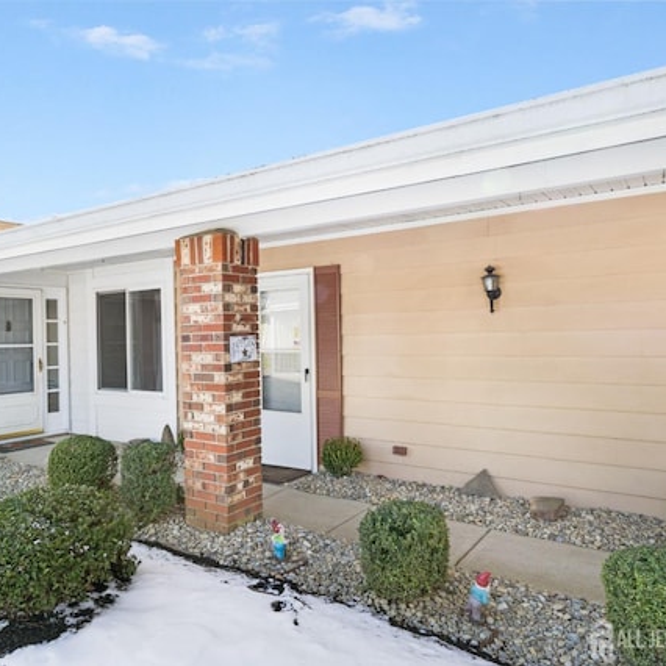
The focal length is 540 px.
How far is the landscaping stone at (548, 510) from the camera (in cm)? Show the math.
Edges: (529, 506), (567, 507)
Actual size ≈ 27.9 cm
Size in the image = √((567 − 529)² + (507 − 506)²) = 38 px
Distance from the camera = focal length × actual size / size in the image = 540 × 27.9 / 38 = 396.5 cm
